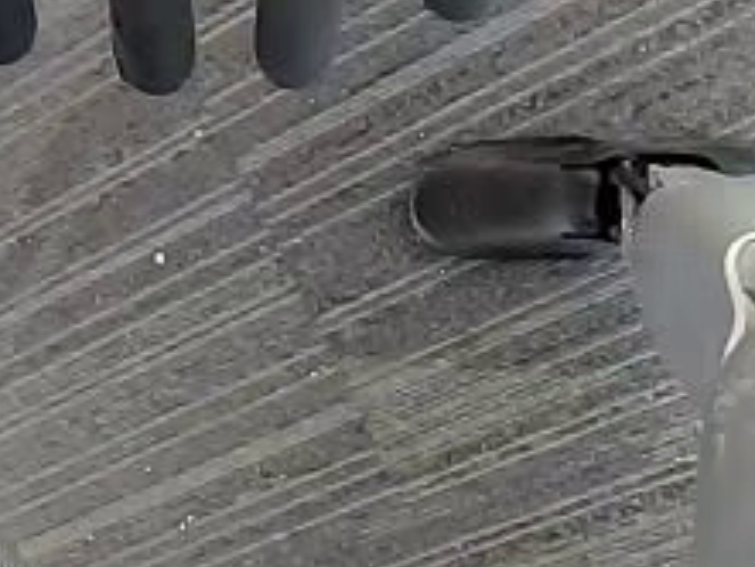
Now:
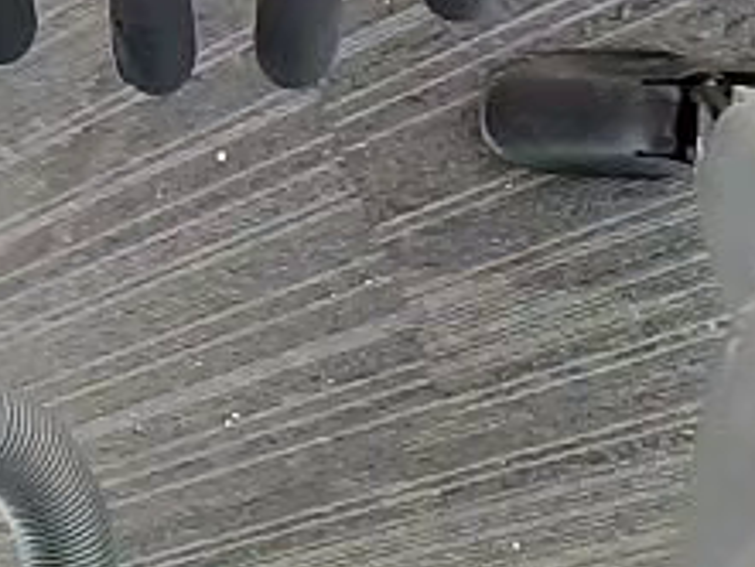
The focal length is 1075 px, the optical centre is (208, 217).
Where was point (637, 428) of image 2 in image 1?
[586, 502]
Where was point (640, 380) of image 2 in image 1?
[585, 454]
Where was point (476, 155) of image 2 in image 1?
[408, 244]
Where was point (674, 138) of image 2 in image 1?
[597, 219]
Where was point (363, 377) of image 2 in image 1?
[315, 470]
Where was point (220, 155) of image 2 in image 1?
[158, 257]
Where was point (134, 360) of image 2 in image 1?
[83, 470]
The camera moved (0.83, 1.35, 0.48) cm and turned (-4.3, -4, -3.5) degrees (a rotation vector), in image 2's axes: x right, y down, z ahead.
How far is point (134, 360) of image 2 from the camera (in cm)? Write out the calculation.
Same point in image 1: (83, 470)
Lens distortion: small
Corrected for the turn = (83, 470) rotated by (4.3, 4, 3.5) degrees = (147, 379)
Parallax in y = 379 - 360 = 19 px
Pixels from centre = 379 - 217 = 162 px
Depth = (focal length * move down - pixels from centre * move ahead) / parallax = (1075 * 1.35 - 162 * 0.48) / 19 = (1451.25 - 77.76) / 19 = 1373.49 / 19 = 72.3 cm
